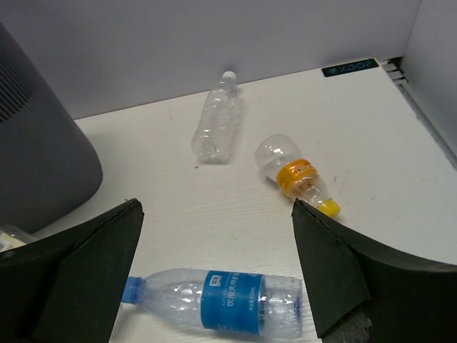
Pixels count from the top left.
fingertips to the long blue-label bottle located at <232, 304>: 19 cm
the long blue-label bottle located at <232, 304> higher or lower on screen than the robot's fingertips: lower
